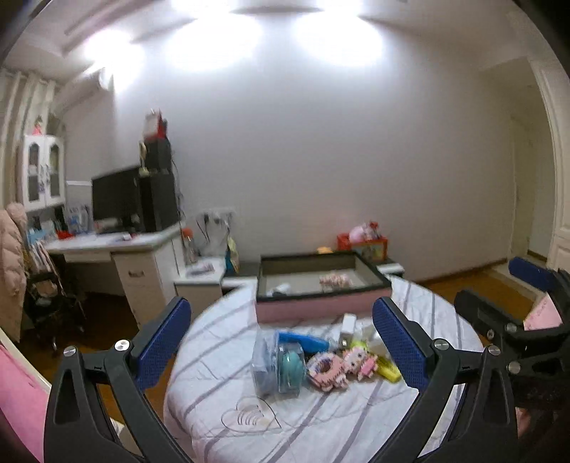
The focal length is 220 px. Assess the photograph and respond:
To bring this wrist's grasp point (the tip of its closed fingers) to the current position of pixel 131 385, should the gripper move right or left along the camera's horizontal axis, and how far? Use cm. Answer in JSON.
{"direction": "left", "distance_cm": 4.4}

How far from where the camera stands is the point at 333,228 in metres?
1.57

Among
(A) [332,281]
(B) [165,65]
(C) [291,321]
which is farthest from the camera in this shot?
(B) [165,65]

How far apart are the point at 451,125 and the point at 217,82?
2.08m

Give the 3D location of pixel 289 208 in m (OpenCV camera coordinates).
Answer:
(0.068, -0.181, 1.518)

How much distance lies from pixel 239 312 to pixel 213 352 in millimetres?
128

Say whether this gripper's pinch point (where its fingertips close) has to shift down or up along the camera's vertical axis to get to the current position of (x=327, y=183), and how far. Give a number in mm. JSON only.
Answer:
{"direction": "up", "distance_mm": 391}

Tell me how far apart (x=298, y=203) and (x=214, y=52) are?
1.39 metres

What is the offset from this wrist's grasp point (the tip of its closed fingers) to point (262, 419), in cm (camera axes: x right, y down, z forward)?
(-2.0, 18.3, 5.9)

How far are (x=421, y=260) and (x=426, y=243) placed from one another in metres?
0.17

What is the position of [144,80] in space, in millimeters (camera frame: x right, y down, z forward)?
(-1121, -1274, 1216)

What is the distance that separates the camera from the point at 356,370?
24.6 cm

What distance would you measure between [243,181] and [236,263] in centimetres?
55.5

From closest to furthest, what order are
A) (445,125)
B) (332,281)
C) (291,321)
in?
(291,321)
(332,281)
(445,125)

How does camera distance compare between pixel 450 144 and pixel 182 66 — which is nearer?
pixel 182 66

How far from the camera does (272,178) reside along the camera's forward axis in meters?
1.47

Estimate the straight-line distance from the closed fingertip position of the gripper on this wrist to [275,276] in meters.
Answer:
0.48

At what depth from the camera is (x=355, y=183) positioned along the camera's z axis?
1.50m

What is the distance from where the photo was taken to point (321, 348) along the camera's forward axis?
0.28 m

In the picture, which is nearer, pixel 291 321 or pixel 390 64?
pixel 291 321

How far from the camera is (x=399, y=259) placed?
1.66 m

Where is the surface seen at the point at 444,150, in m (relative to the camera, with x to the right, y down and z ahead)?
(1.497, -0.759, 1.464)

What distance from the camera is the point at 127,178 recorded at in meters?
1.24

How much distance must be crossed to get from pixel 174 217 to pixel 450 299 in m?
2.29

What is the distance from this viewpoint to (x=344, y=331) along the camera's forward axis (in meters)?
0.31

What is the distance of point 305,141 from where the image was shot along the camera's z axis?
1418 millimetres

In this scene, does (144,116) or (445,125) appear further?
(445,125)
